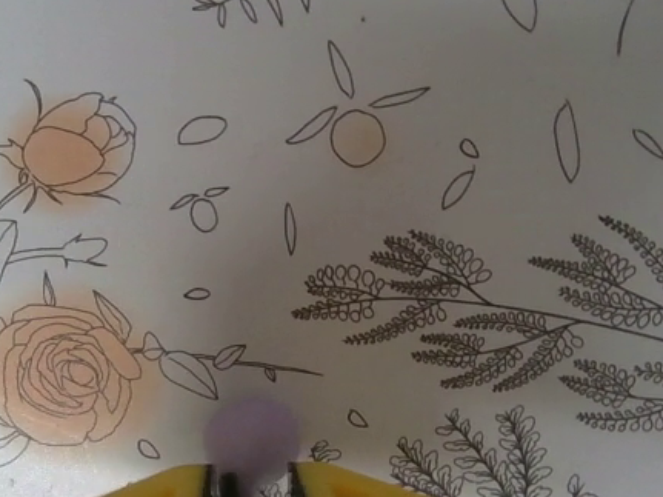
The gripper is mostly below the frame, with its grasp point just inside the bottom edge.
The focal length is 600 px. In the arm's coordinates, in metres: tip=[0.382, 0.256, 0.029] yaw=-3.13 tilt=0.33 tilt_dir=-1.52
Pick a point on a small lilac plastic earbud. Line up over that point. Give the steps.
Small lilac plastic earbud: at (253, 433)
Where the gripper would land: (253, 452)
Offset right in the image ~ 0.000 m
Offset up in the image ~ 0.003 m
Image right, in the arm's axes = (cos(yaw), sin(yaw)) = (cos(-3.13), sin(-3.13)) = (-1.000, -0.012)
Image up, in the arm's axes = (-sin(yaw), cos(yaw)) = (0.012, -1.000)
Move = offset right * image right + offset up * image up = 0.000 * (-1.000, -0.012) + 0.003 * (0.012, -1.000) = (0.000, -0.003) m
New position = tip + move = (0.382, 0.256) + (0.000, -0.003) = (0.382, 0.253) m
Distance to move = sqrt(0.000**2 + (-0.003)**2) = 0.003 m
Lined up already (within 0.02 m)? 0.003 < 0.02, so yes
